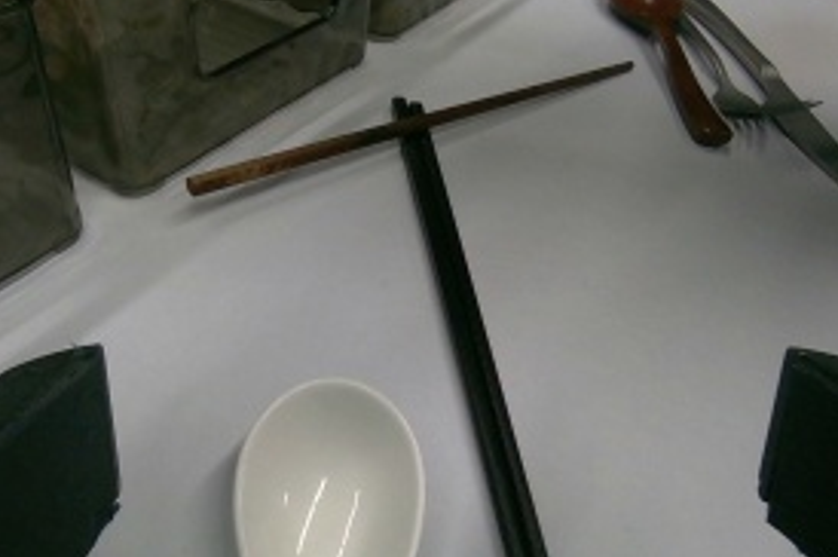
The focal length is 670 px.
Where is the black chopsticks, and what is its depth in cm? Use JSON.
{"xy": [481, 384], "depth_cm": 18.8}
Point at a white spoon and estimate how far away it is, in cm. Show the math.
Pixel: (331, 515)
Endpoints: (237, 535), (420, 535)
Size in the image = 420 - 237 = 183 px
True size: about 4.0 cm
Distance from the camera = focal length * true size / size in the image = 670 * 4.0 / 183 = 14.6 cm
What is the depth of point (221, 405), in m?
0.179
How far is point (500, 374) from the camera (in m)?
0.197
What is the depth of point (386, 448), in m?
0.156
